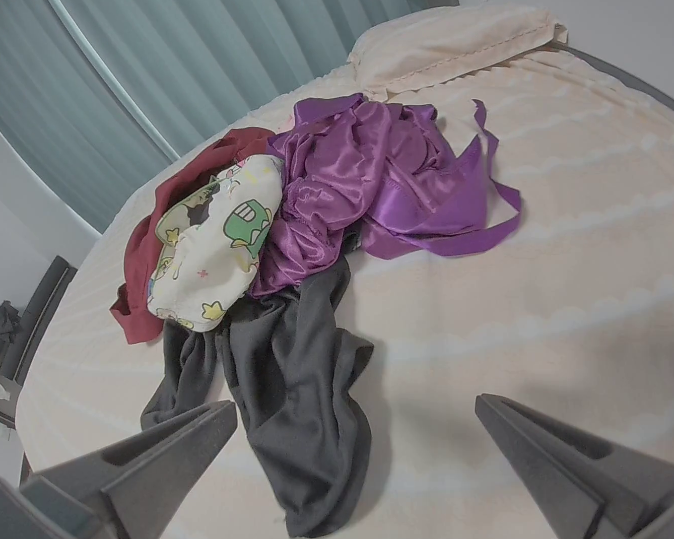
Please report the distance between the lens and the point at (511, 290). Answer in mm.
156

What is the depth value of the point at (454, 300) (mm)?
172

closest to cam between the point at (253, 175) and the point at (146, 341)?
point at (253, 175)

